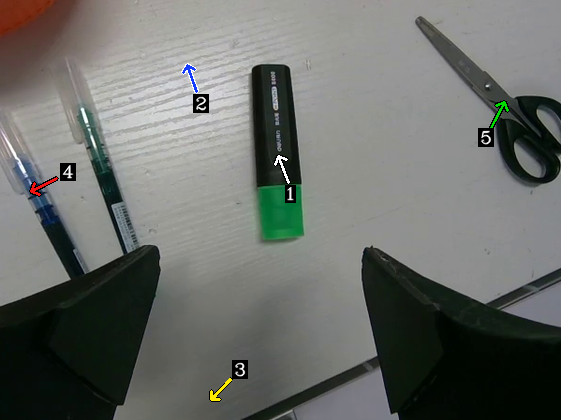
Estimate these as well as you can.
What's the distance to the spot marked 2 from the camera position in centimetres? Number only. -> 21.8
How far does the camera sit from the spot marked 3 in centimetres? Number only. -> 22.7
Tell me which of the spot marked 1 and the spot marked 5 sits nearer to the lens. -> spot marked 1
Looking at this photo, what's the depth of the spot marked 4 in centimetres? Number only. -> 19.3
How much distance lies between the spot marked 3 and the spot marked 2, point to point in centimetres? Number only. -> 20.6
